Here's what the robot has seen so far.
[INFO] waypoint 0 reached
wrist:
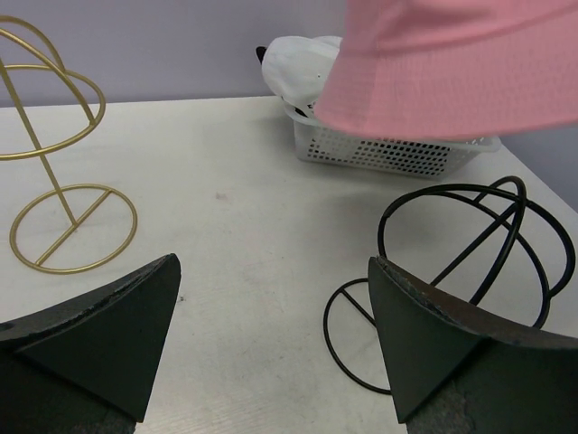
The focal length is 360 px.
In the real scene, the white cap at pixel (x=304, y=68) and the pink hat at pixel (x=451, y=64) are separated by 0.290 meters, point to point.
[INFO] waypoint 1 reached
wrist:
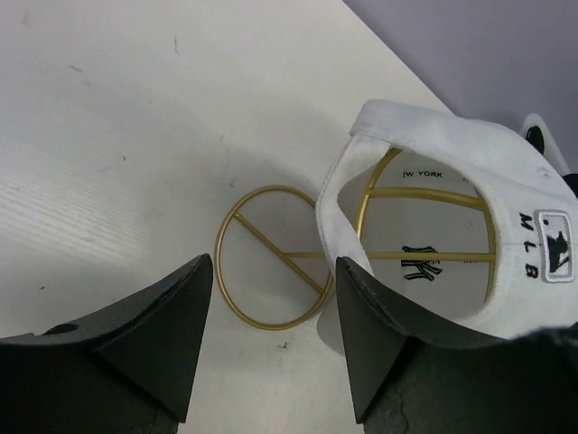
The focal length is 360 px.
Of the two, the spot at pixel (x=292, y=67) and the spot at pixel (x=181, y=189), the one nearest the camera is the spot at pixel (x=181, y=189).
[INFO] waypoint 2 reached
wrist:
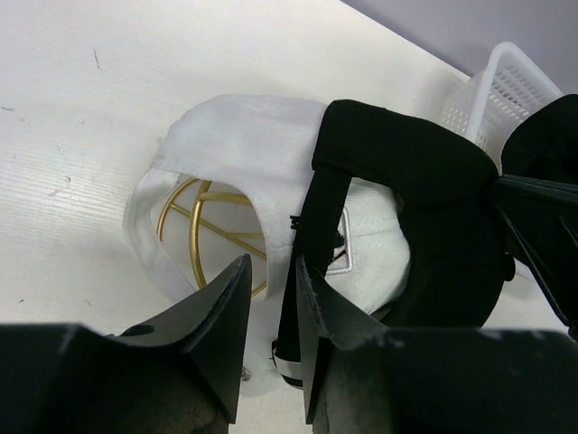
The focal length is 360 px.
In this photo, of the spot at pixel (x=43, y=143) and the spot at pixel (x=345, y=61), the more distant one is the spot at pixel (x=345, y=61).
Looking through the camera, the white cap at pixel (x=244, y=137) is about 0.174 meters away.
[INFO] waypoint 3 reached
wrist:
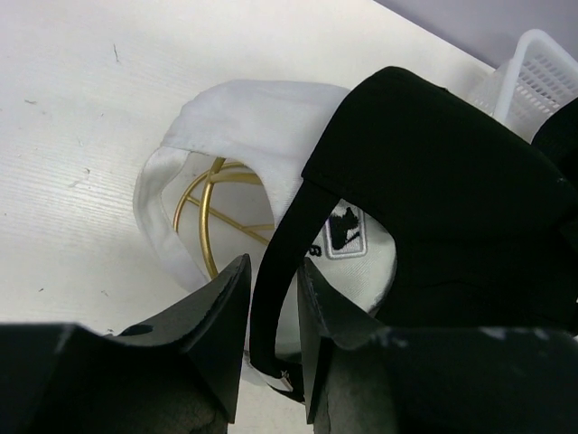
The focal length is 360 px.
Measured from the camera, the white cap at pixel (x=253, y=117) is 0.168 meters away.
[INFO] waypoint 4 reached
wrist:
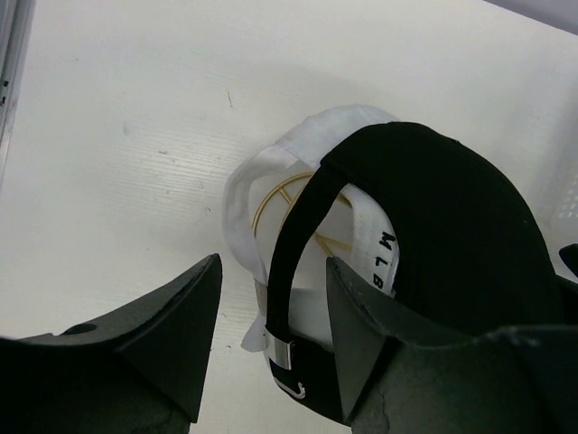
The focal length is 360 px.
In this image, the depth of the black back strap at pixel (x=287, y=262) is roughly 0.159 meters.
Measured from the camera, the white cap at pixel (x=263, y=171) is 0.173 meters away.
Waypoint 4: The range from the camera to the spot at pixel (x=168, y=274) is 0.370 meters.
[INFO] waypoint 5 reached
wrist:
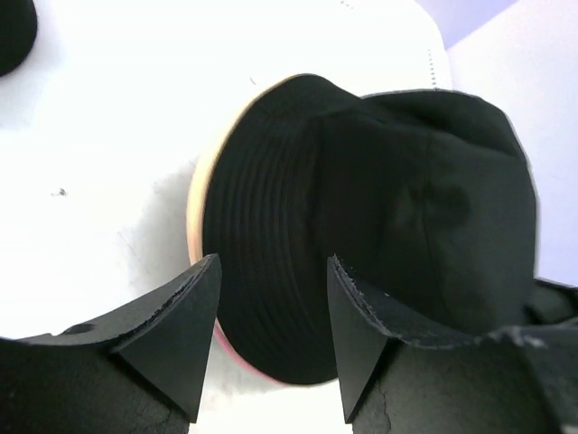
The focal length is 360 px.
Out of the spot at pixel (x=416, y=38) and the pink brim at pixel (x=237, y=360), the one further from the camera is the spot at pixel (x=416, y=38).
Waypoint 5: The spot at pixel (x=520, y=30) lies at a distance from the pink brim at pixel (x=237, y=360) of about 0.837 meters.
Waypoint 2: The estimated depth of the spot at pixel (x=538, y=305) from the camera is 0.642 meters.
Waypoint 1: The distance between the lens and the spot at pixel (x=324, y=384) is 0.382 meters.
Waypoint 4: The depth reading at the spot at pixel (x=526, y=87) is 0.431 meters.
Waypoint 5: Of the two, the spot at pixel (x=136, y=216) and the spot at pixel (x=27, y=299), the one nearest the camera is the spot at pixel (x=27, y=299).
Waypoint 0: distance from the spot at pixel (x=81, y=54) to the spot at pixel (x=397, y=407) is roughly 0.661 meters
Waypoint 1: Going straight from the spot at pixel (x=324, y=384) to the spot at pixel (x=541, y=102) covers 0.495 meters.
